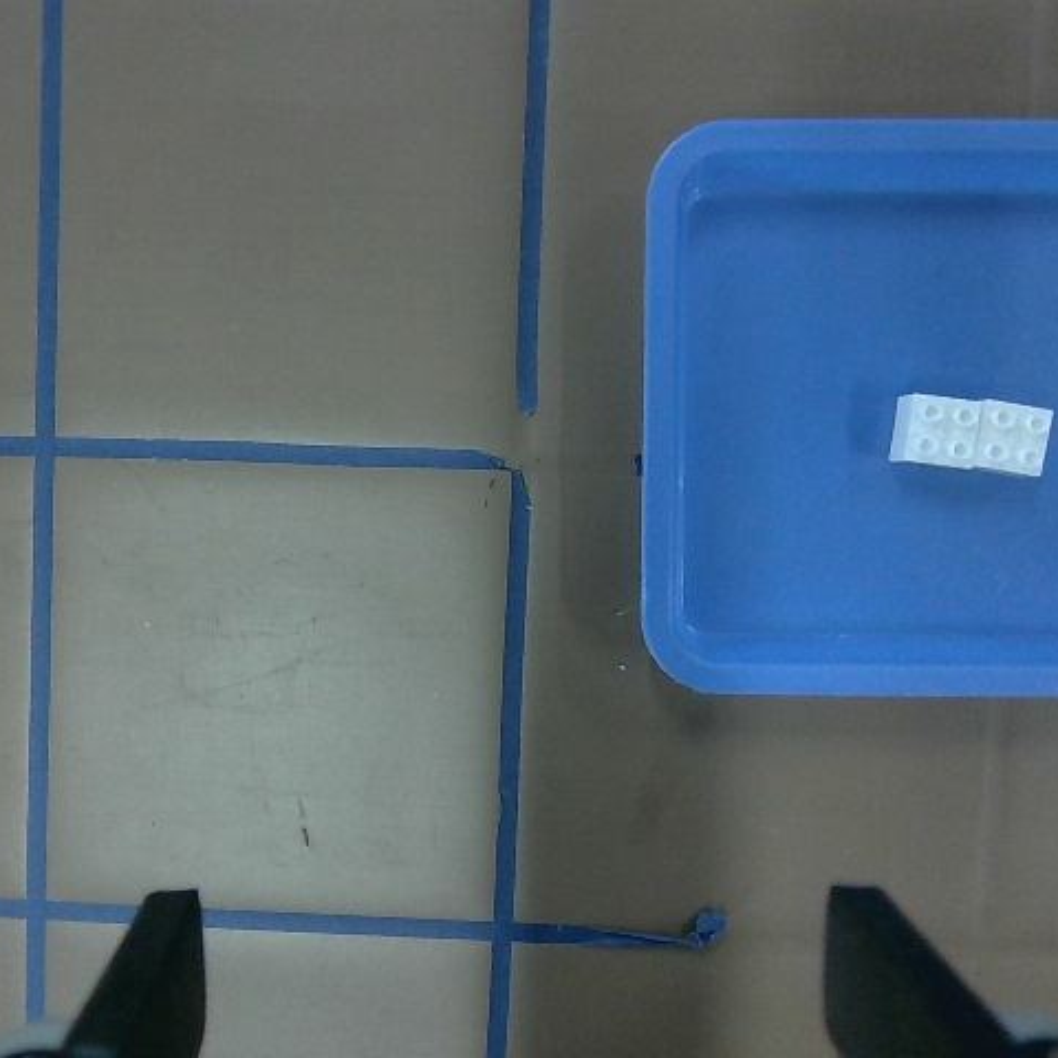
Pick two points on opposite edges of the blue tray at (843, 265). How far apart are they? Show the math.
Physical size ≈ 26.3 cm
Opposite edges: (891, 122), (891, 693)
Apparent size = 693 - 122 = 571 px
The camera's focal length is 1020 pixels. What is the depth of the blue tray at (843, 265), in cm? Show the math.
Depth = focal length · physical size / apparent size = 1020 · 26.3 / 571 = 47.0 cm
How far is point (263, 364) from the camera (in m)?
0.513
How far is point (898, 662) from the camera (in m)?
0.487
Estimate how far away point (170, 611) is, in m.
0.521
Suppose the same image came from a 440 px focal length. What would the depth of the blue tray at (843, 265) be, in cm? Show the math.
Depth = focal length · physical size / apparent size = 440 · 26.3 / 571 = 20.3 cm
